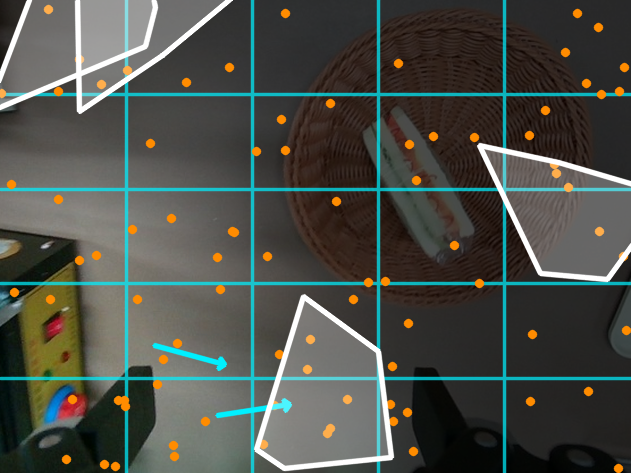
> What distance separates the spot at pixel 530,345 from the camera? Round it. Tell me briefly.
It's about 55 centimeters away.
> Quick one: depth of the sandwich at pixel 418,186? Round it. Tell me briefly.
I'd say 40 centimeters.
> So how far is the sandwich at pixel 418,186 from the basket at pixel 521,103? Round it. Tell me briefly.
Roughly 15 centimeters.
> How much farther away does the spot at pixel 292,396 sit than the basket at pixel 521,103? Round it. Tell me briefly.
The spot at pixel 292,396 sits 16 centimeters further back.
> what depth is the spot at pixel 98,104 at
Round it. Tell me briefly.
Roughly 48 centimeters from the viewpoint.
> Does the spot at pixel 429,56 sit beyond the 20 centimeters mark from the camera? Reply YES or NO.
YES
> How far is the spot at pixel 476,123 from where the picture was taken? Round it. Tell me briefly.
The camera is 44 centimeters from the spot at pixel 476,123.
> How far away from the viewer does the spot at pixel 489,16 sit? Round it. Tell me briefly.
Maybe 37 centimeters.
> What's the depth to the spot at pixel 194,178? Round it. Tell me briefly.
It's about 50 centimeters away.
